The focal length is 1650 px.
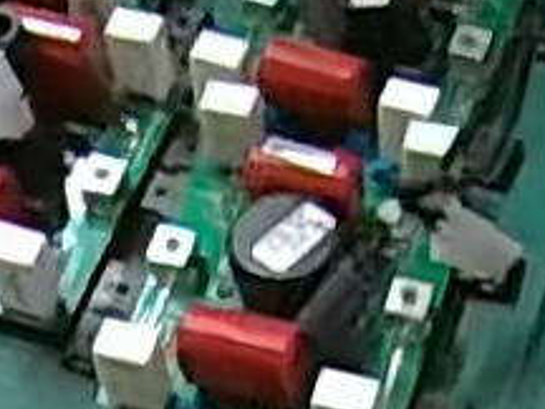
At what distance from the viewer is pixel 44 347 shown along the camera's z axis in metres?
0.413

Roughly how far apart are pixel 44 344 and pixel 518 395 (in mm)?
118

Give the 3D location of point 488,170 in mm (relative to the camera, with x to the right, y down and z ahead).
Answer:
(57, -9, 435)

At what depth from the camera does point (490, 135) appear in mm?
439

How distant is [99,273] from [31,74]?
54 millimetres

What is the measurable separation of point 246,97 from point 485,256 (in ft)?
0.245

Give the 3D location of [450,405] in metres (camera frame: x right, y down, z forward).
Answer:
(0.042, 0.048, 0.389)

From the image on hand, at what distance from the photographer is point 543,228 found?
0.422 metres

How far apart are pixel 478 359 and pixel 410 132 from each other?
58 millimetres

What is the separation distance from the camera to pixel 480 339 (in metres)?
0.406

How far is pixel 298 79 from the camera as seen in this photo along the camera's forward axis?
0.419 metres

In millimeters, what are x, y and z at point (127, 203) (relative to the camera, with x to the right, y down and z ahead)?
(-37, 0, 428)

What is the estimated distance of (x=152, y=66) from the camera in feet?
1.457

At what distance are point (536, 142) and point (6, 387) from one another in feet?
0.504

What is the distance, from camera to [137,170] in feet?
1.430

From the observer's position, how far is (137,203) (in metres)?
0.431

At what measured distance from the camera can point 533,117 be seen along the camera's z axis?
1.471ft
